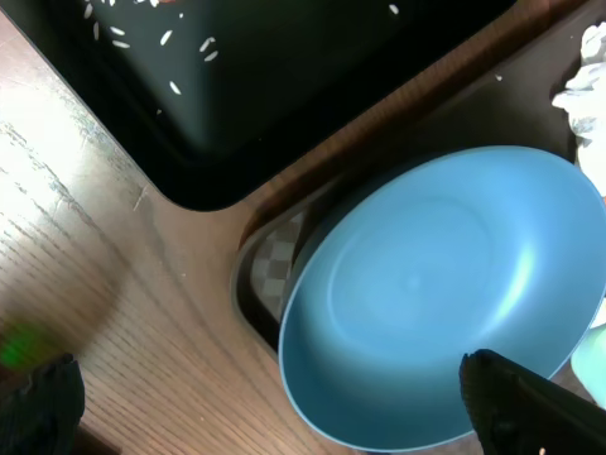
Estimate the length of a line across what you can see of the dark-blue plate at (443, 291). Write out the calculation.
True size ~ 19.7 cm
Edges: (292, 402), (596, 191)
Size in pixels = sqrt((596 - 292)**2 + (402 - 191)**2) = 370 px
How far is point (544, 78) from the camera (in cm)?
23.0
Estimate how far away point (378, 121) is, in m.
0.22
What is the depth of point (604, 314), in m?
0.29
